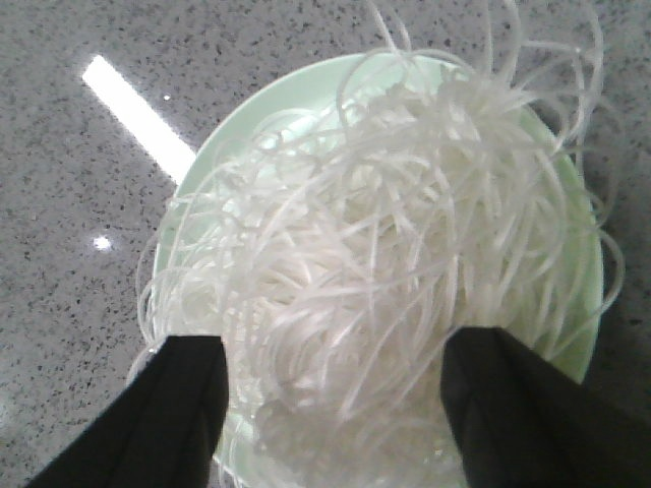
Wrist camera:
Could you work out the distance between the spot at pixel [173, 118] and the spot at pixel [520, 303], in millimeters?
194 millimeters
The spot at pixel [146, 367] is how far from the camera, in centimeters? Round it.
9 centimeters
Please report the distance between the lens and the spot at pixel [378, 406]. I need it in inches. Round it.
6 inches
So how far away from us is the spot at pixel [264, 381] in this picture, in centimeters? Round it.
17 centimeters
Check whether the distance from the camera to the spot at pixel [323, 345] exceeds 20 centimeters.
nope
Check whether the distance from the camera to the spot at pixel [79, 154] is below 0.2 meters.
nope
